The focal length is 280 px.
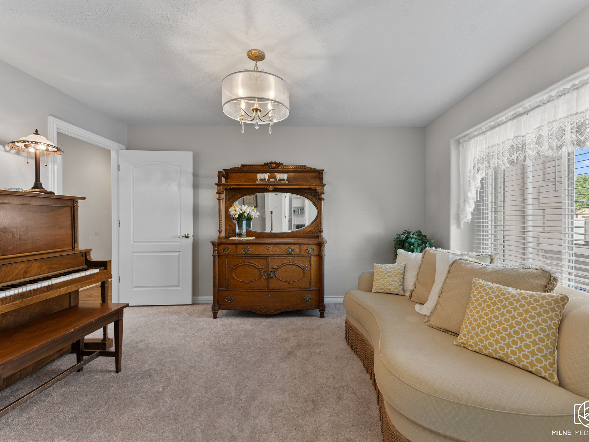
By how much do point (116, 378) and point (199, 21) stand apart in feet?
8.20

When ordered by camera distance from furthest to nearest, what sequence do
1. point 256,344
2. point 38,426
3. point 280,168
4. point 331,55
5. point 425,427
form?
1. point 280,168
2. point 256,344
3. point 331,55
4. point 38,426
5. point 425,427

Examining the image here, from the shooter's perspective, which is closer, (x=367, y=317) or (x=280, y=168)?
(x=367, y=317)

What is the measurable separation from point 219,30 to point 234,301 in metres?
2.63

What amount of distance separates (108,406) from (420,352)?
1.88 m

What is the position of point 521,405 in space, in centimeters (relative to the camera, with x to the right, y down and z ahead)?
(92, 75, 109)

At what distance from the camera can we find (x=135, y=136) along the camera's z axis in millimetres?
3924

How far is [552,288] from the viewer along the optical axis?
1472 millimetres

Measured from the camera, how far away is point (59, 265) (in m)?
2.22

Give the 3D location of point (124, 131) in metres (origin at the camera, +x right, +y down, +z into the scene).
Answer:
(-2.26, -1.20, 3.88)

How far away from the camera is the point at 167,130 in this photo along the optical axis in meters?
3.91

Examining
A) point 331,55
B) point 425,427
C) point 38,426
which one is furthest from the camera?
point 331,55

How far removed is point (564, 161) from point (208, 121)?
366 cm

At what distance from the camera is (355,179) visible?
3.85 m

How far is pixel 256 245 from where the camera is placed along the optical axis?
3.30 metres

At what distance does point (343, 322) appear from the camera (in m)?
3.11

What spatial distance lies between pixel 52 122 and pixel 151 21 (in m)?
1.71

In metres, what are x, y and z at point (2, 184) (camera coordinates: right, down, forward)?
(-2.32, -0.29, 2.36)

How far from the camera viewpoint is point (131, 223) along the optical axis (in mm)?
3736

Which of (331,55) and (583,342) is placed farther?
(331,55)

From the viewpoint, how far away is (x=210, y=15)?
1.75 m

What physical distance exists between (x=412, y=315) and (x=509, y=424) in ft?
2.97
